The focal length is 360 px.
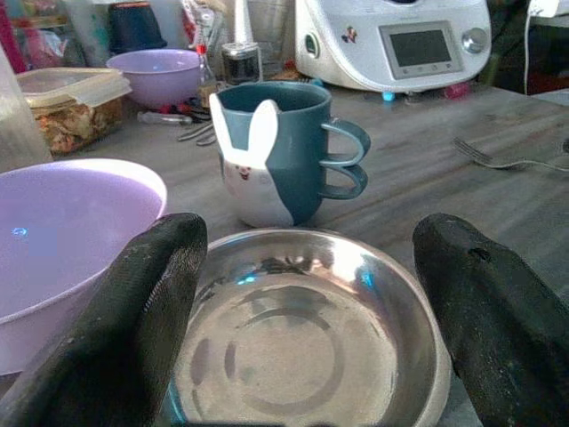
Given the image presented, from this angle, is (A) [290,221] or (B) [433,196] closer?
(A) [290,221]

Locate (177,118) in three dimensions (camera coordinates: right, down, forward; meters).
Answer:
(-0.147, -0.121, 0.468)

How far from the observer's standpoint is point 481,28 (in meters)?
0.55

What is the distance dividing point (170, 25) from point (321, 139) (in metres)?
0.52

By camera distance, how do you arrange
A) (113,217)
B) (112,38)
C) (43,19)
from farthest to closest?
1. (112,38)
2. (43,19)
3. (113,217)

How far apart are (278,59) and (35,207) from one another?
0.57 m

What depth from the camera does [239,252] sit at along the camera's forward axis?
0.690ft

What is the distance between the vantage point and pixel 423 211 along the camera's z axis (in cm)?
28.0

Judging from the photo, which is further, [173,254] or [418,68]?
[418,68]

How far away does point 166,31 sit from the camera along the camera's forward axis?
0.61 m

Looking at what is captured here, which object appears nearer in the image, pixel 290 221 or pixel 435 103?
pixel 290 221

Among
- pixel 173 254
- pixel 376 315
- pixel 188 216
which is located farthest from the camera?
pixel 376 315

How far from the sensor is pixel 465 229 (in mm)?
85

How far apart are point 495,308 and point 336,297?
0.14 metres

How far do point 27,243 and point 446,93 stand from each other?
54.6 cm

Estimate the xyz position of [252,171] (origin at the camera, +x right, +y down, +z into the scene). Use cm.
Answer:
(-2.4, -2.5, 22.8)

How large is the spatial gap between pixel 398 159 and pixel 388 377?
24.6 centimetres

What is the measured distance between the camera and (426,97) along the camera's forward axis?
0.54 m

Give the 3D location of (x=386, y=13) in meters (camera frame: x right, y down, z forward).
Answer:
(0.141, -0.287, 0.518)

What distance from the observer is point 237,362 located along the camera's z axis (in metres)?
0.17

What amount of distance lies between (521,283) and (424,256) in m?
0.03

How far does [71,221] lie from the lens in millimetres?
226

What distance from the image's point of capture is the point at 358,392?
6.28 inches
